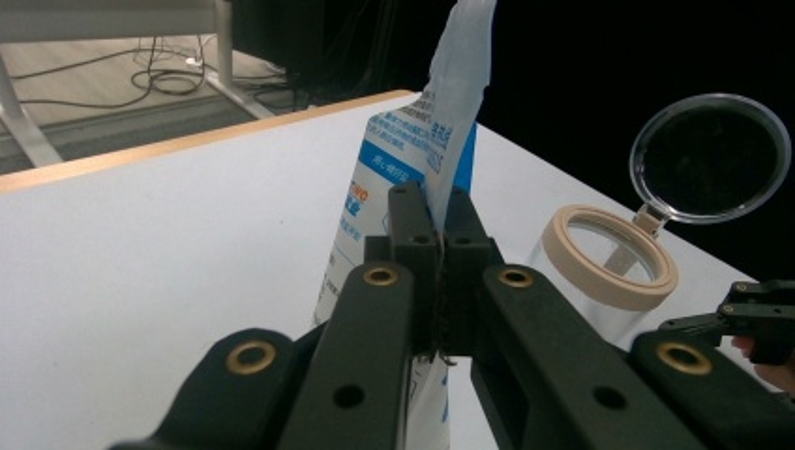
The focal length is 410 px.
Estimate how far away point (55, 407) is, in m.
0.20
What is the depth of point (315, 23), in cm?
169.3
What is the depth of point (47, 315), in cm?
22.9
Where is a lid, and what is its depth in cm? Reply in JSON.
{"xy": [711, 149], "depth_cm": 26.2}
